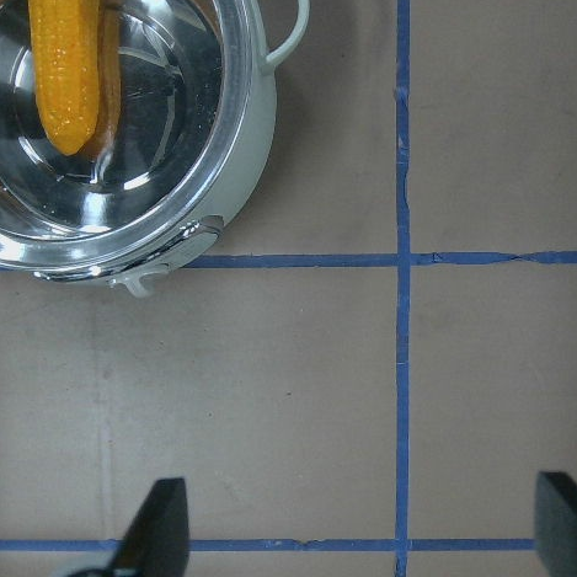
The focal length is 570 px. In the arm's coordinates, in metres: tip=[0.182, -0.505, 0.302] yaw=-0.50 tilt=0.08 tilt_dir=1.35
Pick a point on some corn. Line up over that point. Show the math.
Corn: pixel (62, 11)
Where the gripper would land: (340, 348)
Gap right in the picture ≈ -0.172 m
Gap up in the picture ≈ 0.230 m
Picture right, in the arm's axes = (cos(yaw), sin(yaw)) = (cos(-0.50), sin(-0.50)) = (0.878, -0.479)
Picture up, in the arm's axes = (-sin(yaw), cos(yaw)) = (0.479, 0.878)
Move = gap right × picture right + gap up × picture up = -0.172 × (0.878, -0.479) + 0.230 × (0.479, 0.878) = (-0.041, 0.284) m
Goal = tip + move = (0.182, -0.505) + (-0.041, 0.284) = (0.141, -0.221) m
Length of the move = √((-0.041)² + 0.284²) = 0.287 m
Lined up before moving (within 0.02 m)? 0.287 ≥ 0.02, so no
